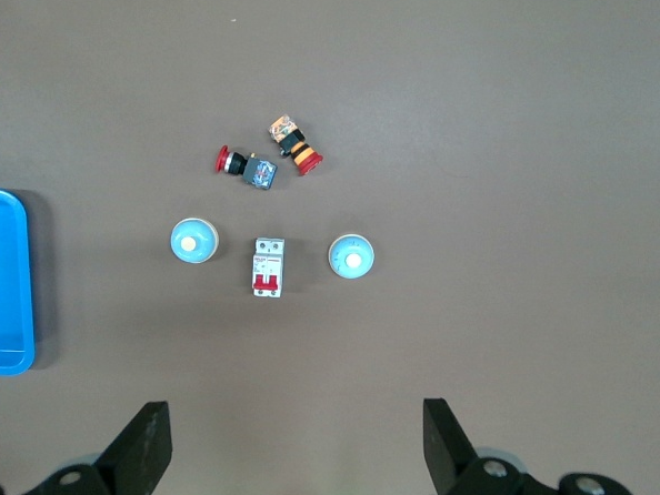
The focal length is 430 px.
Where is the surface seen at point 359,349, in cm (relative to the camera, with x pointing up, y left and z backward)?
(-15.3, -4.4, -64.5)

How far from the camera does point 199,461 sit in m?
0.665

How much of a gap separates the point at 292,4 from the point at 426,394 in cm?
58.9

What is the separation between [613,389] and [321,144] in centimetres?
59.1

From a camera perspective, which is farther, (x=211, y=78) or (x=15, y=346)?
(x=15, y=346)

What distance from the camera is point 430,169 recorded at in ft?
1.988

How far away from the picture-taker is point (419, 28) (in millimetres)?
574

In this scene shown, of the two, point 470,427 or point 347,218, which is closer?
point 347,218

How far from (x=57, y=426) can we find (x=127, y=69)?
540 mm

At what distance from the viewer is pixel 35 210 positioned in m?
0.591

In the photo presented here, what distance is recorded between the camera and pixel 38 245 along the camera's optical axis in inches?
23.61

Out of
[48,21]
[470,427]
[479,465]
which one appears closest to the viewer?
[479,465]

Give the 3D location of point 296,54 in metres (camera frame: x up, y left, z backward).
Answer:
(0.257, 0.045, -0.573)

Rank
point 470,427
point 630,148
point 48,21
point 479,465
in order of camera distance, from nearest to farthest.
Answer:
point 479,465
point 48,21
point 630,148
point 470,427

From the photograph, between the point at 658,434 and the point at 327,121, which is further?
the point at 658,434

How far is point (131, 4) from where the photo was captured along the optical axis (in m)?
0.554

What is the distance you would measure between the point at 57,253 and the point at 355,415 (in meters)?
0.500

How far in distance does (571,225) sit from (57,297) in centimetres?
75.5

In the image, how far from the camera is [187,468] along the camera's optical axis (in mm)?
667

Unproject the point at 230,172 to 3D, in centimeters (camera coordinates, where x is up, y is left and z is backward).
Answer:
(10.0, 13.3, -57.4)

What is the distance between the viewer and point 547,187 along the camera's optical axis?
617 mm

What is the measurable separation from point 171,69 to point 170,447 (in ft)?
1.781

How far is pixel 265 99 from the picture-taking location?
0.581 meters
